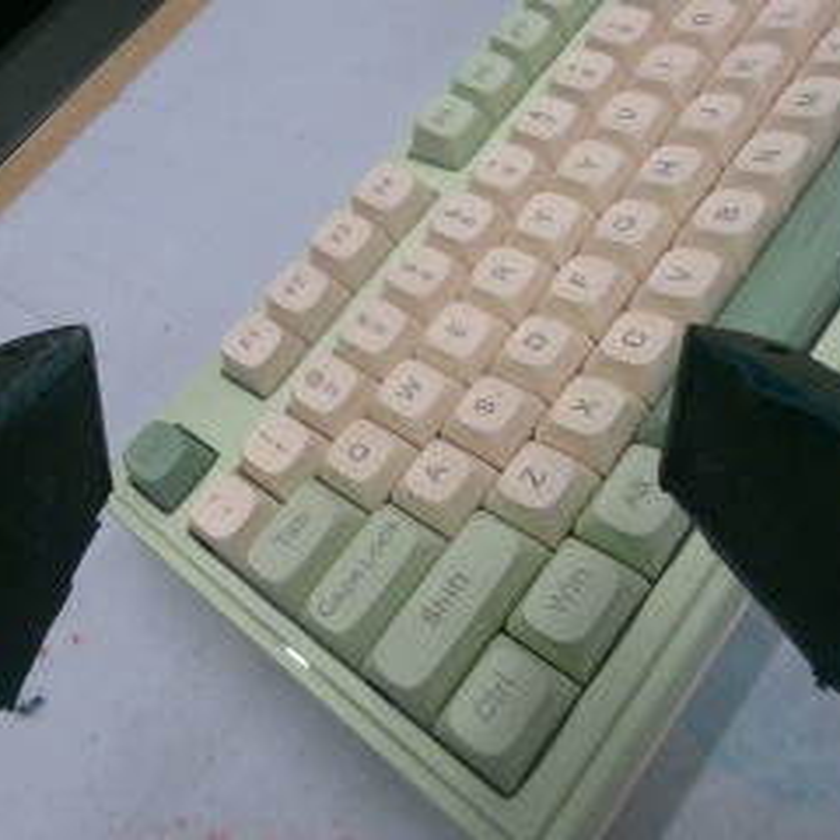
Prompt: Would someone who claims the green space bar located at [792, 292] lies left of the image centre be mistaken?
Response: Yes.

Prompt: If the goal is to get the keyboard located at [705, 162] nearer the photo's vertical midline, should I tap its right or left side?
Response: Right.

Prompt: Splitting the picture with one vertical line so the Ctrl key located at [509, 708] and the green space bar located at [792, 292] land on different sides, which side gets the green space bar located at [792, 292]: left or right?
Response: Right.

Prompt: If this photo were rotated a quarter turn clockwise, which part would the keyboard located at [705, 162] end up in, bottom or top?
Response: Bottom.

